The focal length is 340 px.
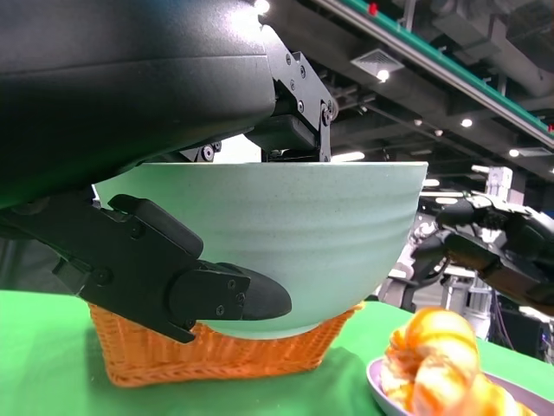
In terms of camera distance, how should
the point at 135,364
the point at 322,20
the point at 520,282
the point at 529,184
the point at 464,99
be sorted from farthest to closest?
the point at 529,184, the point at 464,99, the point at 322,20, the point at 520,282, the point at 135,364

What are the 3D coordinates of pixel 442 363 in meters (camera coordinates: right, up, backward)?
(0.142, -0.137, -0.297)

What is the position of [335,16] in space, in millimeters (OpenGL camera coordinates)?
(593, 2152, -3769)

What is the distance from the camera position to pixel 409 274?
1810 millimetres

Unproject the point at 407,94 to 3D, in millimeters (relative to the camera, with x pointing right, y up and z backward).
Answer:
(1637, 1506, -4424)

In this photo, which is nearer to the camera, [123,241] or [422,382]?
[123,241]

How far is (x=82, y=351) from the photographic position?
32.4 cm

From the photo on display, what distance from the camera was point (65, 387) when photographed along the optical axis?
26.5cm

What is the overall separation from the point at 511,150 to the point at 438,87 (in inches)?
73.74

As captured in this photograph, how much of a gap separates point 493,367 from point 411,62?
421.0cm

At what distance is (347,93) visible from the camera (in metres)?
4.91

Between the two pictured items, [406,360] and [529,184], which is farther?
[529,184]

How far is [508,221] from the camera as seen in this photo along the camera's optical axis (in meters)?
0.35

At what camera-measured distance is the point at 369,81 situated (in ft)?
14.60

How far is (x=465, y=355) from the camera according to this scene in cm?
29.9

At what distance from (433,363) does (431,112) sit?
5114mm

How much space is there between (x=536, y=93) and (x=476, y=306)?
3307 millimetres

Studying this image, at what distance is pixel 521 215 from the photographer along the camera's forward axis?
34.2 cm

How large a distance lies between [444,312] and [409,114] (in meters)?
5.36

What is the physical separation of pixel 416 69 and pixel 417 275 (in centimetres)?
331.2

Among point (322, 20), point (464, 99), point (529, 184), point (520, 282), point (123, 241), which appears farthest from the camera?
point (529, 184)

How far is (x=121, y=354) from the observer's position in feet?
0.87

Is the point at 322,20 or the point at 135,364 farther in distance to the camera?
the point at 322,20
